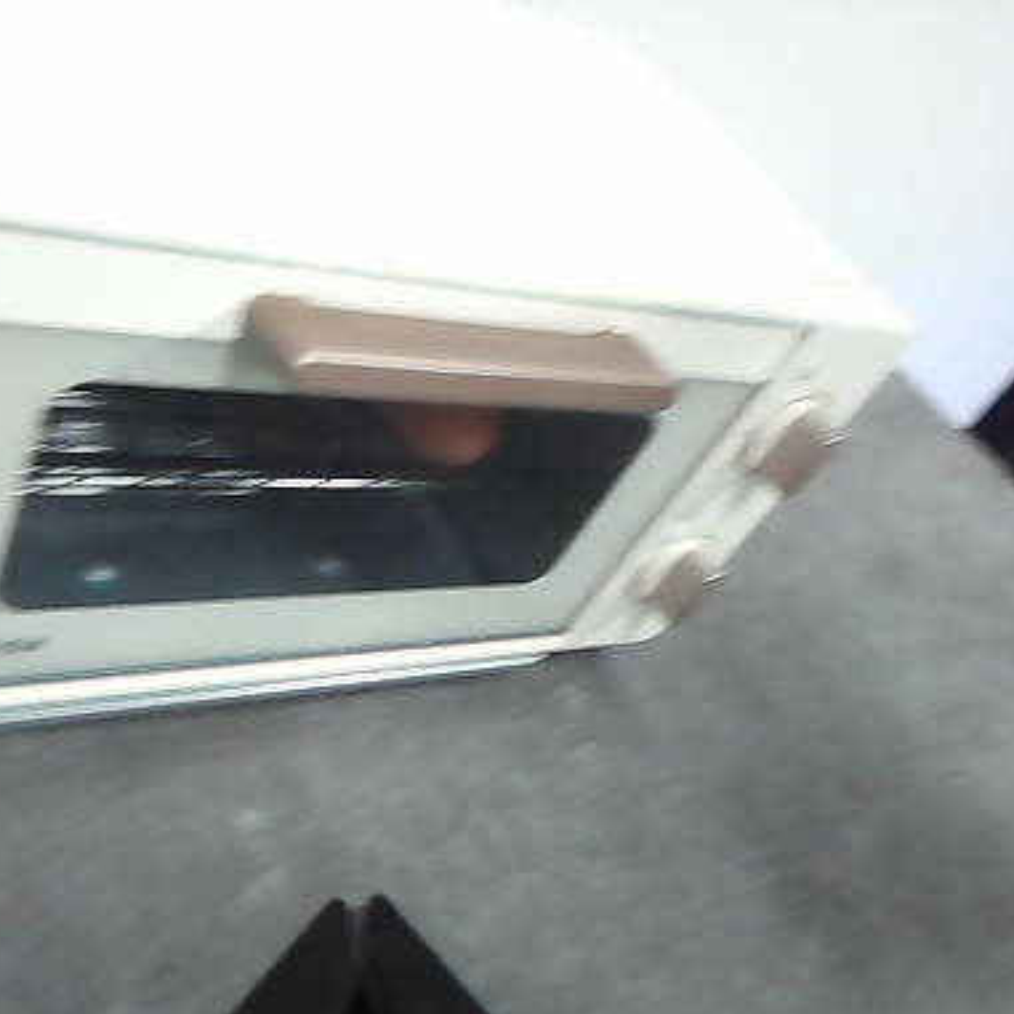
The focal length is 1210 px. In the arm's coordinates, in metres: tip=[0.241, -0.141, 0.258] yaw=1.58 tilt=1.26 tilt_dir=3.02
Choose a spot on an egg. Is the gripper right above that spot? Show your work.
Egg: at (445, 435)
Going straight down, the gripper lands: below the image
Offset right in the image ≈ 0.058 m
Offset up in the image ≈ 0.259 m
Image right, in the arm's axes = (cos(yaw), sin(yaw)) = (cos(1.58), sin(1.58)) = (-0.009, 1.000)
Image up, in the arm's axes = (-sin(yaw), cos(yaw)) = (-1.000, -0.009)
Move = offset right × image right + offset up × image up = 0.058 × (-0.009, 1.000) + 0.259 × (-1.000, -0.009) = (-0.260, 0.056) m
Target = tip + move = (0.241, -0.141) + (-0.260, 0.056) = (-0.019, -0.085) m
Length of the move = √((-0.260)² + 0.056²) = 0.266 m
Lined up (within 0.02 m)? 0.266 ≥ 0.02, so no
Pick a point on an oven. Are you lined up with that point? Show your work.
Oven: at (150, 248)
Going straight down, the gripper lands: below the image
Offset right in the image ≈ -0.042 m
Offset up in the image ≈ 0.183 m
Image right, in the arm's axes = (cos(yaw), sin(yaw)) = (cos(1.58), sin(1.58)) = (-0.009, 1.000)
Image up, in the arm's axes = (-sin(yaw), cos(yaw)) = (-1.000, -0.009)
Move = offset right × image right + offset up × image up = -0.042 × (-0.009, 1.000) + 0.183 × (-1.000, -0.009) = (-0.183, -0.044) m
Target = tip + move = (0.241, -0.141) + (-0.183, -0.044) = (0.058, -0.185) m
Length of the move = √((-0.183)² + (-0.044)²) = 0.188 m
Lined up (within 0.02 m)? 0.188 ≥ 0.02, so no
